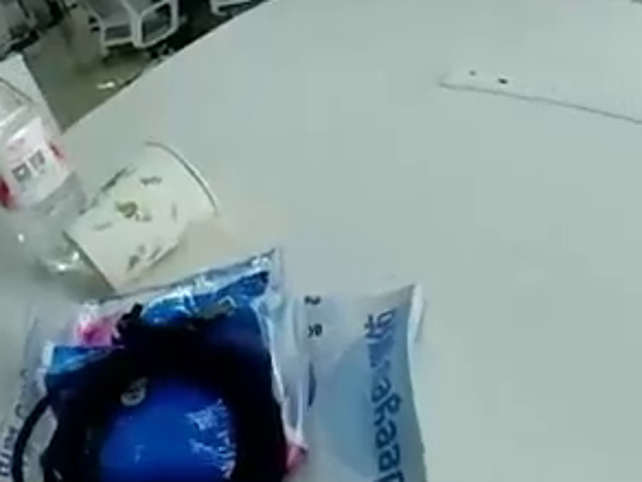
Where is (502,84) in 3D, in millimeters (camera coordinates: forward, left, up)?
(401, -179, 149)

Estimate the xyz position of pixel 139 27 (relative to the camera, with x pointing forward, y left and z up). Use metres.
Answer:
(2.576, 1.061, 1.405)

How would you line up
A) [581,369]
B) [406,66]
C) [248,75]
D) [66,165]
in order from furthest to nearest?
[248,75] → [406,66] → [66,165] → [581,369]

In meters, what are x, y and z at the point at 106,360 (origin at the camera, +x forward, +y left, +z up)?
(0.186, 0.095, -0.053)

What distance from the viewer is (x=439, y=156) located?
322 millimetres

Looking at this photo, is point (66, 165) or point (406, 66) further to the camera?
point (406, 66)

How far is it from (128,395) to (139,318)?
1.59 inches

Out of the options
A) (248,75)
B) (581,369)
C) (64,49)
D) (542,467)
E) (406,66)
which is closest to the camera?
(542,467)

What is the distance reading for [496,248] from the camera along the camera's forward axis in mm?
247

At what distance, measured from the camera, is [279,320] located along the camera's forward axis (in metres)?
0.180

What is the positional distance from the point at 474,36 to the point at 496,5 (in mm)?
189

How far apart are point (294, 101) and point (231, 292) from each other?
280 mm

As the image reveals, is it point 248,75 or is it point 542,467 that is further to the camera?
point 248,75

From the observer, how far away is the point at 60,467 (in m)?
0.155

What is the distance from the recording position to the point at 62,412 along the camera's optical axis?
0.565 feet

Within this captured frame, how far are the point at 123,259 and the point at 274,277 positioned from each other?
0.101 meters

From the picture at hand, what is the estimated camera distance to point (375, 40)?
0.543 m

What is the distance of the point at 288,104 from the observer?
432 mm

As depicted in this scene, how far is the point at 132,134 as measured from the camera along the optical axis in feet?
1.513

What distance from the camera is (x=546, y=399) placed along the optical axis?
17.5 cm

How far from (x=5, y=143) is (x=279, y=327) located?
20.1 centimetres

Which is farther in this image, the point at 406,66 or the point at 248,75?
the point at 248,75

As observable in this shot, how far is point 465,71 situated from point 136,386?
413mm
